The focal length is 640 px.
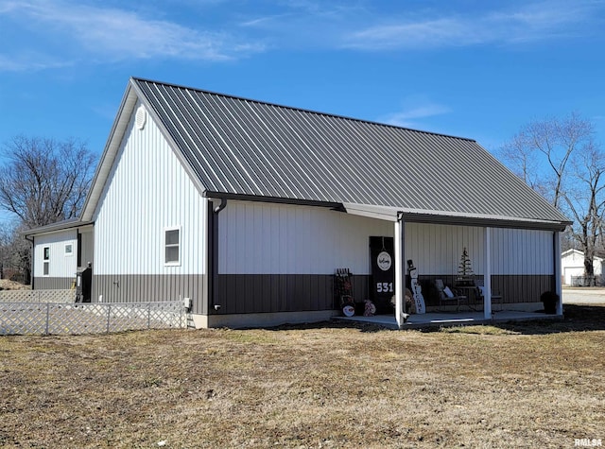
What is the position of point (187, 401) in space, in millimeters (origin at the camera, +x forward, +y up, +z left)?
(6742, -1856, 1206)

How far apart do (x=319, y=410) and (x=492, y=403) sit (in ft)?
6.00

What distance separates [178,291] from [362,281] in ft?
14.6

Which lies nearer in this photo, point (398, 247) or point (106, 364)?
point (106, 364)

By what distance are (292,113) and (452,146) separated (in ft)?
20.6

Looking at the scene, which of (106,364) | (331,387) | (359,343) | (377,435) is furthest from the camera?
(359,343)

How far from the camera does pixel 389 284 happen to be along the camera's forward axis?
16141 millimetres

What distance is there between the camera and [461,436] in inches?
214

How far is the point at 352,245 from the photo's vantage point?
15516 millimetres

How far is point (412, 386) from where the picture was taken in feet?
24.8

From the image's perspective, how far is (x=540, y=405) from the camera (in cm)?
658

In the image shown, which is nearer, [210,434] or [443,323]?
[210,434]

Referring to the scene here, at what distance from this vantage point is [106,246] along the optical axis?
18.2 m

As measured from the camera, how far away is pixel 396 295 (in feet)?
44.2

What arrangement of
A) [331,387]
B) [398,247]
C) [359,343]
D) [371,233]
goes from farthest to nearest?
1. [371,233]
2. [398,247]
3. [359,343]
4. [331,387]

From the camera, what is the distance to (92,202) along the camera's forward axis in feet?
62.7

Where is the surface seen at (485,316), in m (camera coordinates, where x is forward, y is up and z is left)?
(15.02, -2.15, -4.28)

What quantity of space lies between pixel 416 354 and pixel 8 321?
771cm

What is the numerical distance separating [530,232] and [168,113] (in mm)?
10928

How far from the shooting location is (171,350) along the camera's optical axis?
10398mm

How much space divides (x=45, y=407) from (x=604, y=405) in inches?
223

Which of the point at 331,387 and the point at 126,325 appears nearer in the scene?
the point at 331,387

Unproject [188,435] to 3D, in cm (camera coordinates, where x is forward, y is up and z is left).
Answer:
(547, -180, 97)
